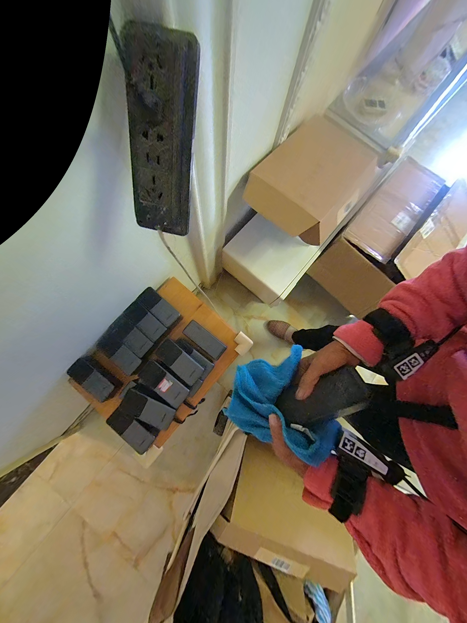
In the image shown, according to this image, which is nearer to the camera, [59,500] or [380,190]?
[380,190]

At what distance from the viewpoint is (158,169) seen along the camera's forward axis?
234 mm

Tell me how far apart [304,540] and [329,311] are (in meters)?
0.920

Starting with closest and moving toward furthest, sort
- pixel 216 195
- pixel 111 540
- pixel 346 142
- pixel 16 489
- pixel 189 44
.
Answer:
pixel 189 44
pixel 216 195
pixel 346 142
pixel 111 540
pixel 16 489

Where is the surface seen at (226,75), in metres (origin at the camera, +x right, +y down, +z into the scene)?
(-0.010, -0.356, 0.300)

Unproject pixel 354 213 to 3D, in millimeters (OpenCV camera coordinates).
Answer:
(499, -407, 822)

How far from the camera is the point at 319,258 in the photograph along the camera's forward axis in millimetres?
861

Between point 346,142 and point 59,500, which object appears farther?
point 59,500

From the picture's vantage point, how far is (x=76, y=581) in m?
0.856

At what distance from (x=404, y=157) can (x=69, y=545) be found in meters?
2.284

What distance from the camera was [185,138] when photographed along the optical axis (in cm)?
22.8

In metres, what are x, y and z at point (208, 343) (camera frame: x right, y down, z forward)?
(-0.071, 0.093, 0.573)

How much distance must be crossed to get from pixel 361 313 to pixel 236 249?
0.627 m

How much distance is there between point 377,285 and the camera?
0.828 metres

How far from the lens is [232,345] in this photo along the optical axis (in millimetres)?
619

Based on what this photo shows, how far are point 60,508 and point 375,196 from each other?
2.031 m

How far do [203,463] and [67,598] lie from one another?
761 mm

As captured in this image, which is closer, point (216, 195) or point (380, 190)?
point (216, 195)

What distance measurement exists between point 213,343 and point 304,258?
0.537 m

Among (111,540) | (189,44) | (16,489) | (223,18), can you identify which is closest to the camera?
(189,44)

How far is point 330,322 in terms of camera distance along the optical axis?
3.672 feet

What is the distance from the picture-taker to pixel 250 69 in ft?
1.654

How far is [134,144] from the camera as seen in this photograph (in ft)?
0.735
